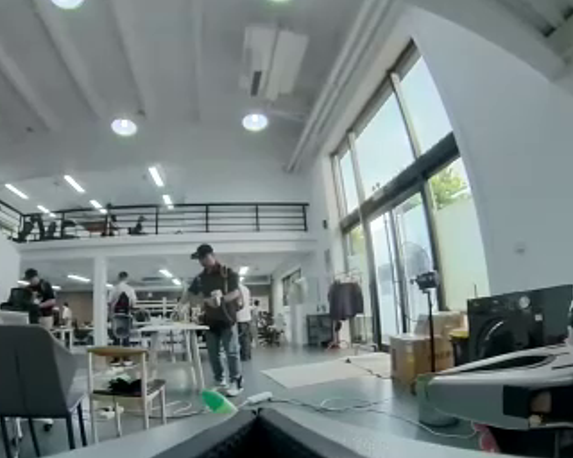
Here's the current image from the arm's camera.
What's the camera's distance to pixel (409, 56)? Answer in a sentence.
Pixel (409, 56) has a depth from the camera of 3.68 meters.
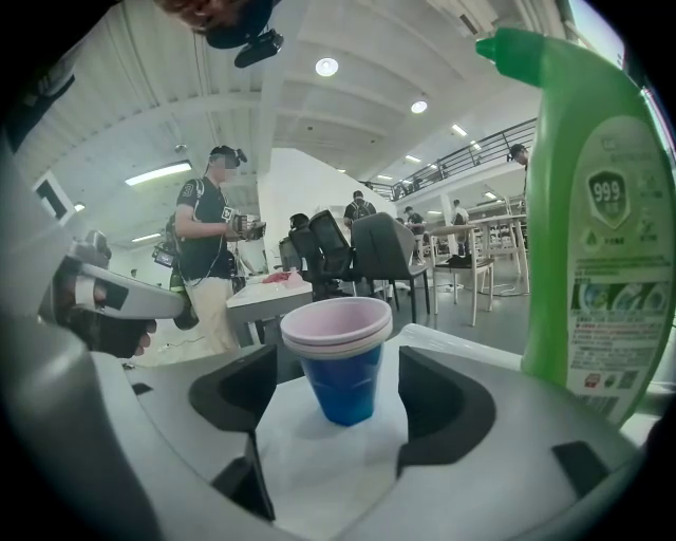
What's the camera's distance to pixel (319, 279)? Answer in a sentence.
Pixel (319, 279) has a depth from the camera of 1.80 meters.
